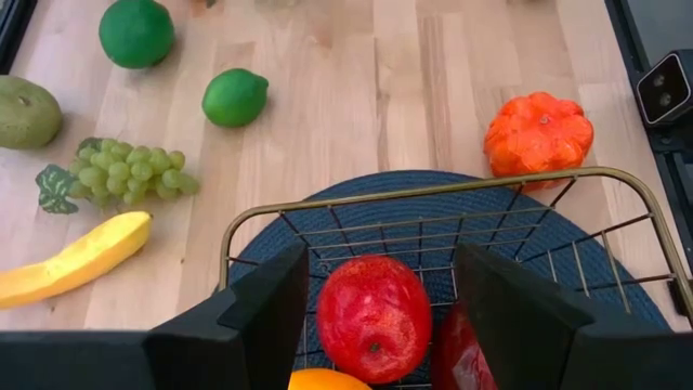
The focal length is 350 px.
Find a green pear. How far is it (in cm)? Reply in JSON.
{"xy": [29, 108], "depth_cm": 37.5}
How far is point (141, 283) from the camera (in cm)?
33.5
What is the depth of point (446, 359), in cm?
21.5
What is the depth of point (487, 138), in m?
0.287
